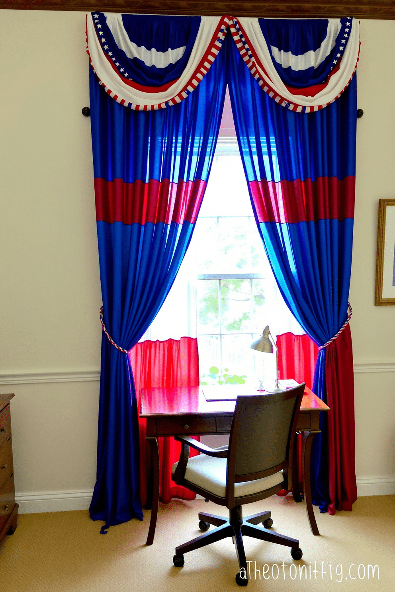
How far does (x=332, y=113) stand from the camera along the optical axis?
2895 mm

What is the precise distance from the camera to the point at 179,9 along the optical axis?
2840 millimetres

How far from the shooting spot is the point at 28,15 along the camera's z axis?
278cm

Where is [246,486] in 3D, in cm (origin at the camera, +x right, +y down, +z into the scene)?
(25, 97, 228)

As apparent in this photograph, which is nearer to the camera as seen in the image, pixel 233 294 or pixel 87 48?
pixel 87 48

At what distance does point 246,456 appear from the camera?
7.30 ft

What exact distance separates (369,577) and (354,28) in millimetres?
3205

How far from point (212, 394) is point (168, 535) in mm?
860

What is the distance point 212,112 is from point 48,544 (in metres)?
2.78

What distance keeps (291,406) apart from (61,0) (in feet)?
8.98

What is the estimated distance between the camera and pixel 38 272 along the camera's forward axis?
9.54 feet

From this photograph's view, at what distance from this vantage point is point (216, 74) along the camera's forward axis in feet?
9.38

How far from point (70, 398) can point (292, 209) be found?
191 cm

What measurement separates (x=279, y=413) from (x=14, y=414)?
5.78 ft

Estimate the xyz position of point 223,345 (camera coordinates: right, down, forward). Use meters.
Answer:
(0.19, 0.35, 3.21)

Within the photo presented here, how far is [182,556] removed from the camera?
2.39 m

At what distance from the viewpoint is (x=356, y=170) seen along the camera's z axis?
3.05 m

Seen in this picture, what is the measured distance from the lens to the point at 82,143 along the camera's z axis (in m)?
2.88

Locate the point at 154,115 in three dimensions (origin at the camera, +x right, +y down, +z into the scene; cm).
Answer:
(-27, -113, 282)
